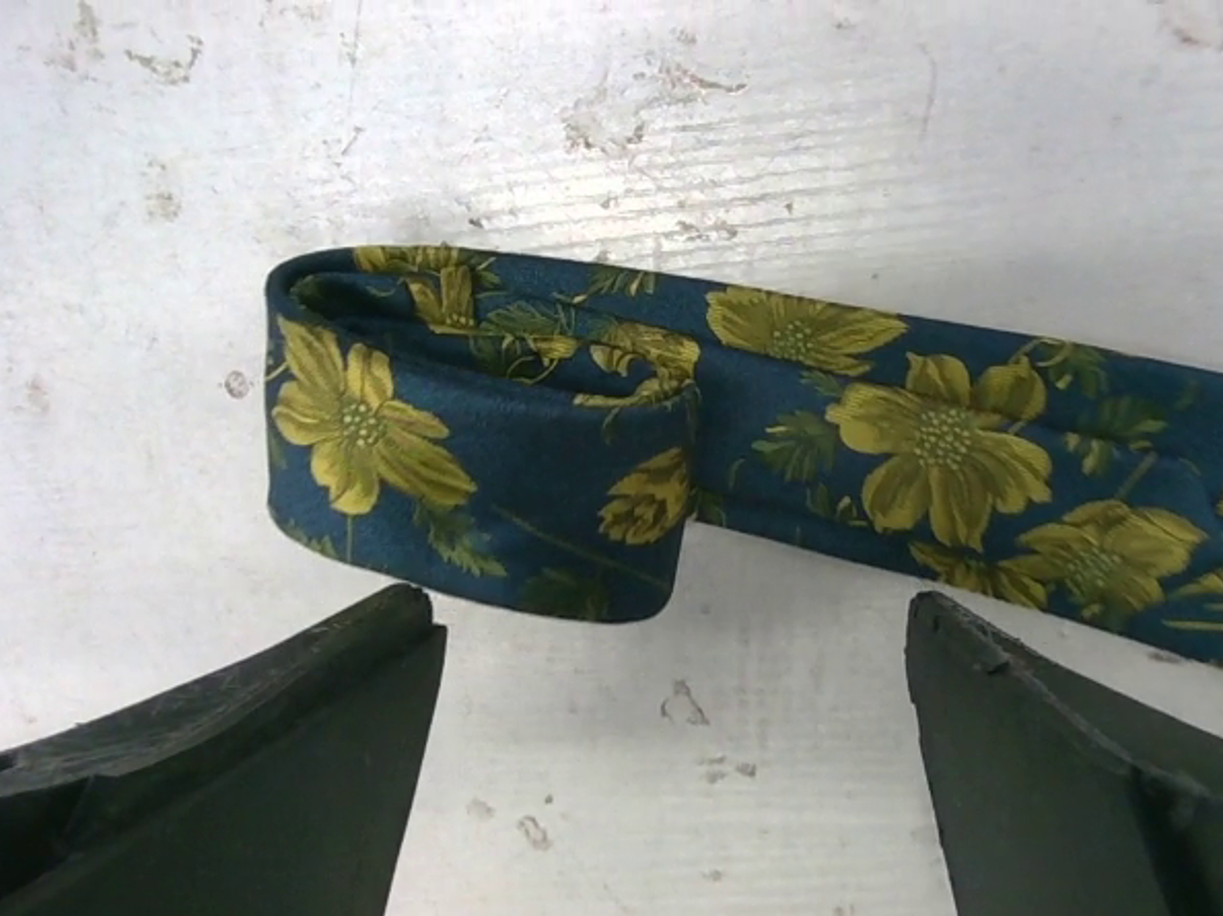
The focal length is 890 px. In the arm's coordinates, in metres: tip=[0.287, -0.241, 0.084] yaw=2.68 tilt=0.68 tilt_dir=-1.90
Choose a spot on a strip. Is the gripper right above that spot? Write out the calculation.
Strip: at (530, 406)
Where the gripper would land: (707, 517)
Error right in the picture: about -0.026 m
Error up in the picture: about 0.032 m
Picture right, in the arm's axes = (cos(yaw), sin(yaw)) = (cos(2.68), sin(2.68)) = (-0.895, 0.445)
Picture up, in the arm's axes = (-sin(yaw), cos(yaw)) = (-0.445, -0.895)
Move = error right * picture right + error up * picture up = -0.026 * (-0.895, 0.445) + 0.032 * (-0.445, -0.895) = (0.009, -0.040) m
Goal = tip + move = (0.287, -0.241) + (0.009, -0.040) = (0.296, -0.281) m
Distance to move = sqrt(0.009^2 + (-0.040)^2) = 0.041 m
Lined up (within 0.02 m)? 0.041 >= 0.02, so no
